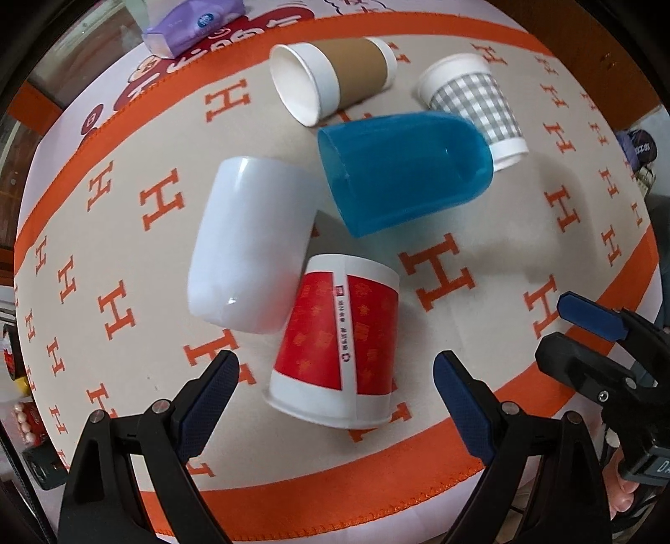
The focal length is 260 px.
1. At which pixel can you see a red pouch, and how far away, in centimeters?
I can't see the red pouch here.
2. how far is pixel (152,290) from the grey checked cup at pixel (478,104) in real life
My estimate is 28.3 centimetres.
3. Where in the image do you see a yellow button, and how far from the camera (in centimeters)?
I don't see any yellow button in this image.
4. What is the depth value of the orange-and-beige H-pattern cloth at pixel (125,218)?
It's about 17.8 centimetres away.
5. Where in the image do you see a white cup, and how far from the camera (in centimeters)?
(251,247), 12.2 centimetres
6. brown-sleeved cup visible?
yes
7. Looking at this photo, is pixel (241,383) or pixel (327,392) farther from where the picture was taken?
Pixel (241,383) is more distant.
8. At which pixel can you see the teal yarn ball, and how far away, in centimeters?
I don't see any teal yarn ball in this image.
